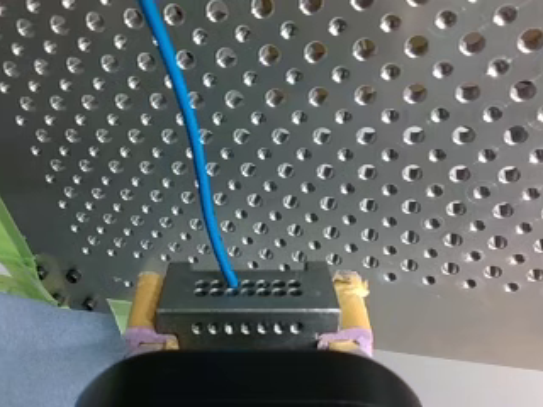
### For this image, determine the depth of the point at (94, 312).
roughly 41.6 cm

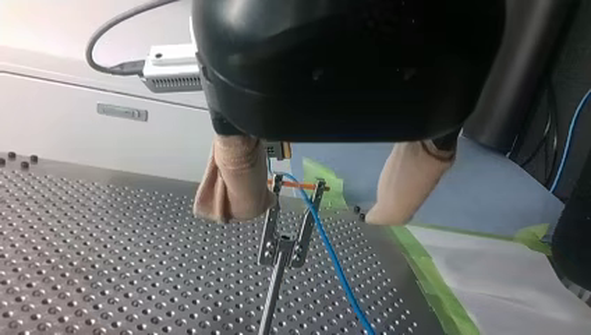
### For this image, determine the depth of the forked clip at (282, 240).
roughly 27.6 cm

